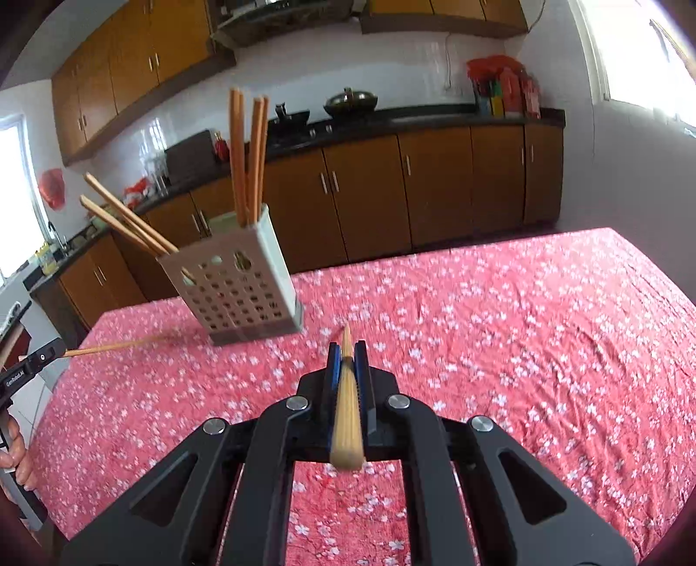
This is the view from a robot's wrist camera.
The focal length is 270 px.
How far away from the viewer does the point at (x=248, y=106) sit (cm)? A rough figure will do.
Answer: 145
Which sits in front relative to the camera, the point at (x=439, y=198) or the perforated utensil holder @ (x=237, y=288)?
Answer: perforated utensil holder @ (x=237, y=288)
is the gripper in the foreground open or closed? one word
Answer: closed
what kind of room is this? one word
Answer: kitchen
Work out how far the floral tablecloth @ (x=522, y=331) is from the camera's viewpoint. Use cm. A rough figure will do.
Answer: 24
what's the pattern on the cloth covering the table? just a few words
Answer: small white flowers on pinkish red
